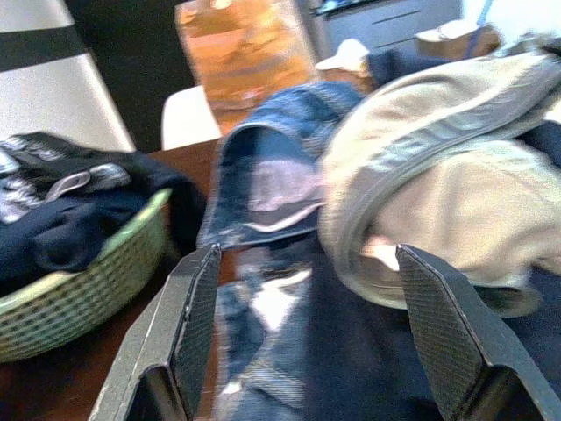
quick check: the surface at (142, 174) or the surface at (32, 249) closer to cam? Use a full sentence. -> In this photo, of the surface at (142, 174) and the surface at (32, 249), the one closer to the camera is the surface at (32, 249).
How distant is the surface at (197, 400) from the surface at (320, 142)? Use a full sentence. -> The surface at (320, 142) and the surface at (197, 400) sit about 0.199 m from each other.
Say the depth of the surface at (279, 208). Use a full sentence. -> The distance from the camera to the surface at (279, 208) comes out to 0.328 m.
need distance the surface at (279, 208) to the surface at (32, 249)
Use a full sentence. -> Between the surface at (279, 208) and the surface at (32, 249), the distance is 0.193 m.
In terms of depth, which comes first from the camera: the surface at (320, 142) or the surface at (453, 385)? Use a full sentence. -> In the comparison between the surface at (320, 142) and the surface at (453, 385), the closer to the camera is the surface at (453, 385).
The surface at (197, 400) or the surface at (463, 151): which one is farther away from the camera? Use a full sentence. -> Comparing the surface at (463, 151) and the surface at (197, 400), the more distant object is the surface at (463, 151).
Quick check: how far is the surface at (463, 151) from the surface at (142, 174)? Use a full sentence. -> The segment joining the surface at (463, 151) and the surface at (142, 174) has a length of 0.293 m.
